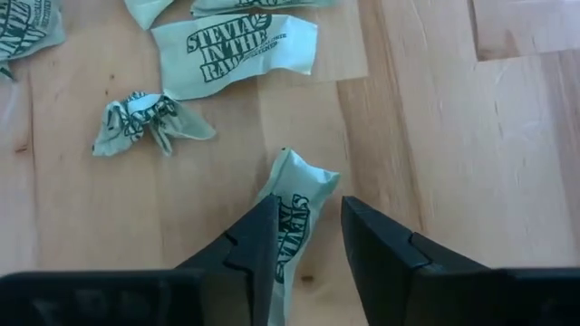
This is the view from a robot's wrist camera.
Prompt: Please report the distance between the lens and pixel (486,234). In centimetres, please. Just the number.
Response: 11.0

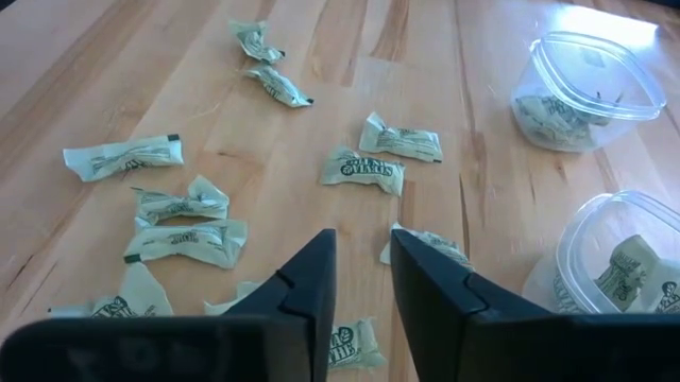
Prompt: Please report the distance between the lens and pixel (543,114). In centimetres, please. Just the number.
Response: 25.5

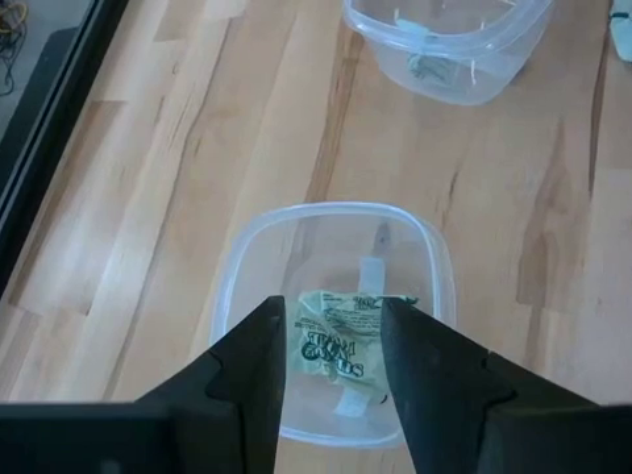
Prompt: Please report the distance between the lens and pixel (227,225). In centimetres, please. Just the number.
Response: 24.8

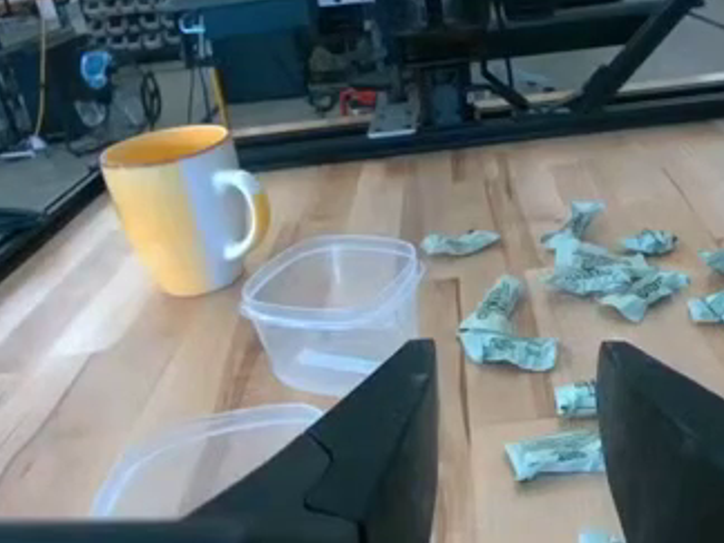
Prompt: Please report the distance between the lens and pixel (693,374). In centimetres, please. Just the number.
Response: 28.0

